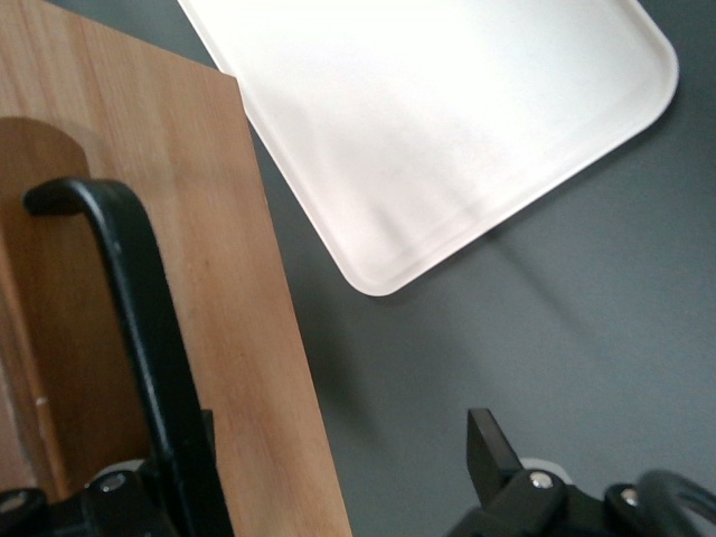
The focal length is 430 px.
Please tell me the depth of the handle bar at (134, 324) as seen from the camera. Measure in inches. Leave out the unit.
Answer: 4.2
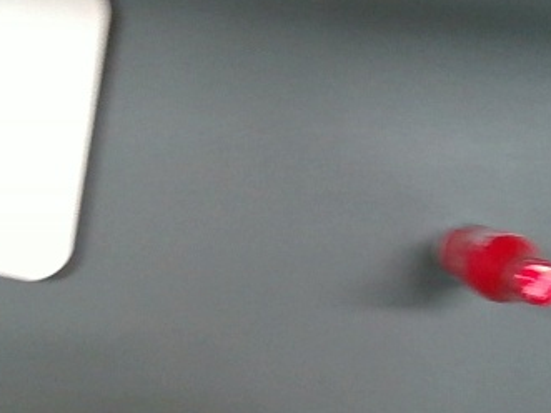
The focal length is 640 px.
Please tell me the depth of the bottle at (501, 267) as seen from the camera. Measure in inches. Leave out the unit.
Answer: 16.7
